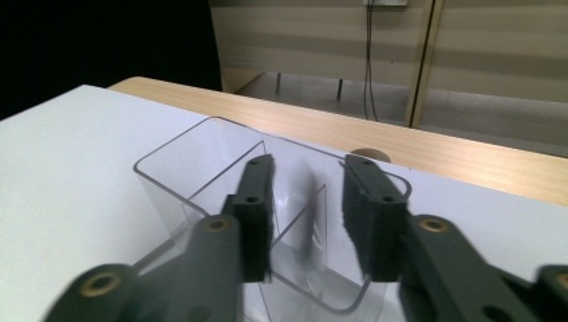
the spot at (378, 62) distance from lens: 4.3 ft
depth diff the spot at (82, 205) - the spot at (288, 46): -3.9 ft
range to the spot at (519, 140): 4.4 ft
